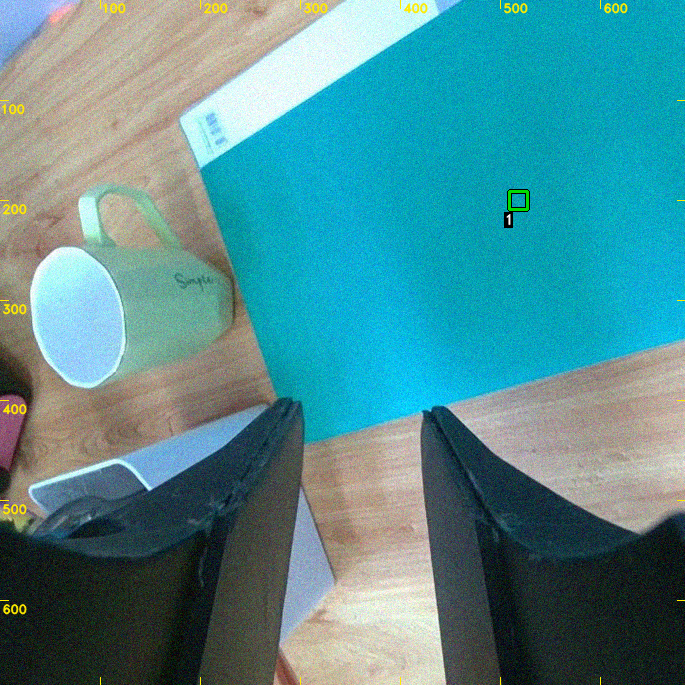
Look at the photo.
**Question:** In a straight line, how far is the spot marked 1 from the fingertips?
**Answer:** Distance from the claw tips to the spot marked 1 is estimated at 20.6 cm.

